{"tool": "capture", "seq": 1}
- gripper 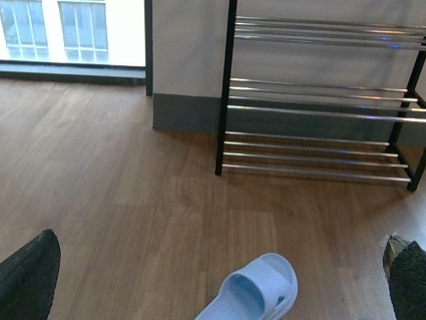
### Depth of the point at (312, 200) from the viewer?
approx. 93.1 cm

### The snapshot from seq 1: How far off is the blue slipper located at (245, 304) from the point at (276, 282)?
approx. 6.3 cm

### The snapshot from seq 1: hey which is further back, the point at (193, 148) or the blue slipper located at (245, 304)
the point at (193, 148)

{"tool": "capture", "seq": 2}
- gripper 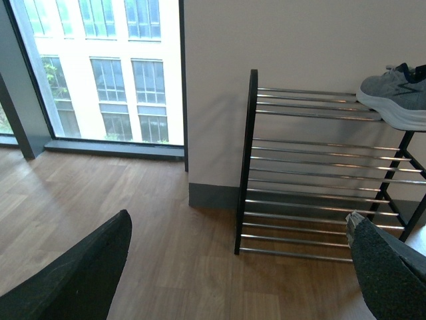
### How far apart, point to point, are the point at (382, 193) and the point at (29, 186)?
approx. 133.4 cm

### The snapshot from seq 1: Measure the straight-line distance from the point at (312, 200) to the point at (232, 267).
approx. 28.0 cm

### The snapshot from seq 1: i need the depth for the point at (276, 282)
approx. 64.7 cm

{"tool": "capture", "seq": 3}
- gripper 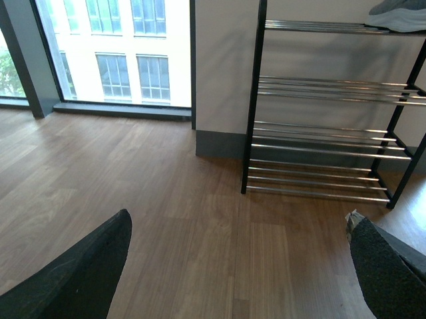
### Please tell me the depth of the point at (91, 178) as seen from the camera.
approx. 97.8 cm

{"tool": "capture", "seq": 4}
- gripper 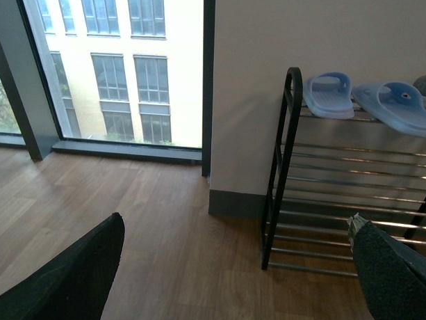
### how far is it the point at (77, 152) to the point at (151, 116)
approx. 40.5 cm

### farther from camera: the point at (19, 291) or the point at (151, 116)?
the point at (151, 116)

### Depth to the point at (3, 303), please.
approx. 6.0 cm

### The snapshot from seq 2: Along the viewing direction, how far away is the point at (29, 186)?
approx. 110.2 cm

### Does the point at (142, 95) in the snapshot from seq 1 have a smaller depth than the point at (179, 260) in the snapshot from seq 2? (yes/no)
no

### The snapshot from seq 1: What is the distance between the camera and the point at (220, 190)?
approx. 94.6 cm

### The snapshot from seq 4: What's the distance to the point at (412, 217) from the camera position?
approx. 82.0 cm

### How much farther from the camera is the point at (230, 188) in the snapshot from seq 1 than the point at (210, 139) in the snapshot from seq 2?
13.6 cm

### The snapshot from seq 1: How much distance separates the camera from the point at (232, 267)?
approx. 75.7 cm

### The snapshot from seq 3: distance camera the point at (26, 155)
approx. 112.1 cm

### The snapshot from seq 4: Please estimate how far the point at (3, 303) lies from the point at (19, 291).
approx. 0.3 cm

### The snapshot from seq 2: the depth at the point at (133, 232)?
approx. 90.5 cm

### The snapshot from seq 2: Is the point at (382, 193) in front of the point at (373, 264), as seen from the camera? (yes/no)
no

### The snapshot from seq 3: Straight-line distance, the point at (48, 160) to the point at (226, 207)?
approx. 76.4 cm

